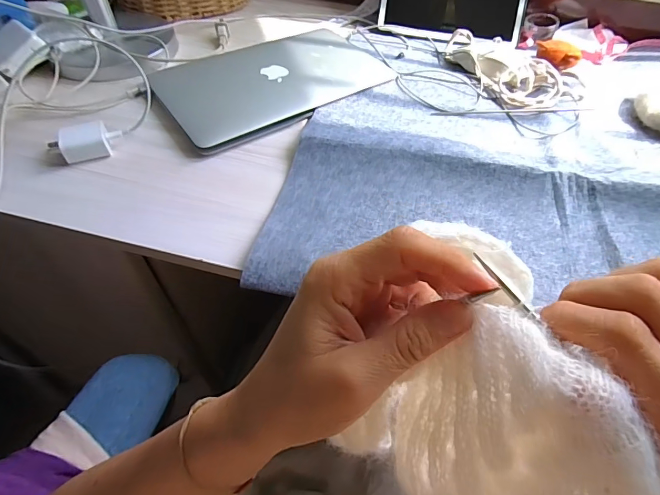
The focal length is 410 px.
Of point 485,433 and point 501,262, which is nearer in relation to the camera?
point 485,433

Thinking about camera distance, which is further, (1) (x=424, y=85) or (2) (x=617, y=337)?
(1) (x=424, y=85)

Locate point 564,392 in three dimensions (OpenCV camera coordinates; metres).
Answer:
(0.081, 0.050, 0.139)

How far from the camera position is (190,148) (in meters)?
0.48

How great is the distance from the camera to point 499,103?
542mm

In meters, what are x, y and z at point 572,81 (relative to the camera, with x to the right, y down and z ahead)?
(0.370, -0.254, 0.571)

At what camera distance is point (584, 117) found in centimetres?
52.1

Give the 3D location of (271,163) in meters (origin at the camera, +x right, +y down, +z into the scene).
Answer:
(-0.068, -0.101, 0.482)

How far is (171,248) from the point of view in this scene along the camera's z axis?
0.40 m

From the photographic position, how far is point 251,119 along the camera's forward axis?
0.51 m

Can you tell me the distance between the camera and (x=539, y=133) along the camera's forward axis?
0.50 m

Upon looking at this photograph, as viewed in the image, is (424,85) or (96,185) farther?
(424,85)

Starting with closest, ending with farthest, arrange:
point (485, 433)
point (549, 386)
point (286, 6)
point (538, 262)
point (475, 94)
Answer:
point (549, 386) → point (485, 433) → point (538, 262) → point (475, 94) → point (286, 6)

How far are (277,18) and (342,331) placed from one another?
0.72 meters

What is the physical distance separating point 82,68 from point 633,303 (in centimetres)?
68.0

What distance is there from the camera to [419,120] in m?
0.52

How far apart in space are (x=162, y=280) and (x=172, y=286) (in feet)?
0.06

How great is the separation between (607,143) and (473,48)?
23.6cm

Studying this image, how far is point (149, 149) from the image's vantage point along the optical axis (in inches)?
19.57

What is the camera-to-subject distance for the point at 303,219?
416mm

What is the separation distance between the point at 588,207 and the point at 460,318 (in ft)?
1.14

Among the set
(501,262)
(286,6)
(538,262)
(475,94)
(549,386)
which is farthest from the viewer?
(286,6)

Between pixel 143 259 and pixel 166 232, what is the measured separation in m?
0.10
